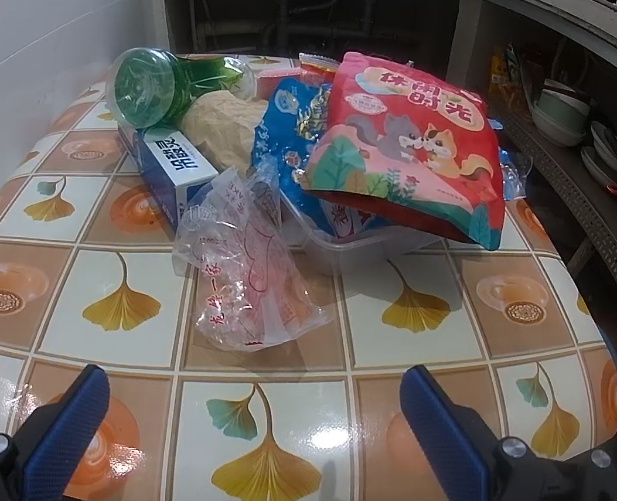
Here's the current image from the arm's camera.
Distance of the spot at pixel <265, 41> from the lens? 138.8 centimeters.
Distance of the spot at pixel <233, 113> from the lens? 26.7 centimeters.
Distance of the spot at pixel <279, 278> from the lens? 20.0 centimeters.
Distance of the spot at pixel <343, 26> from the lens? 129.8 centimeters.
Distance of the spot at pixel <239, 500> from the lens? 14.0 centimeters.
